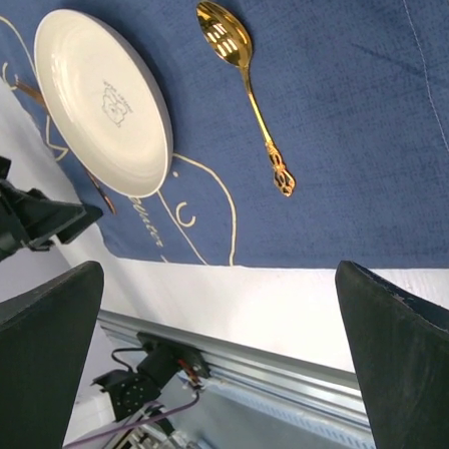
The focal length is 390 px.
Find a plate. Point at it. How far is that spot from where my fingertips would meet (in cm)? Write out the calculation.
Where the fingertips would meet: at (218, 265), depth: about 14.9 cm
Plate: at (100, 90), depth: about 41.3 cm
Ahead = object depth - fingertip depth = 41.3 - 14.9 = 26.4 cm
Right of the fingertips: about -13.1 cm
Down from the fingertips: about -14.8 cm
Straight-line distance = sqrt(ahead^2 + right^2 + down^2) = sqrt(26.4^2 + (-13.1)^2 + (-14.8)^2) = 33.0 cm
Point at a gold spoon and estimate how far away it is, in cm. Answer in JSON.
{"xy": [225, 33], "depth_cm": 26.9}
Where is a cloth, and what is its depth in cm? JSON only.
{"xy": [361, 87], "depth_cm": 24.5}
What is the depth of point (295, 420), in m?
0.58
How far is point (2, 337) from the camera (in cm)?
8.0
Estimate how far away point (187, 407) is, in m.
0.82
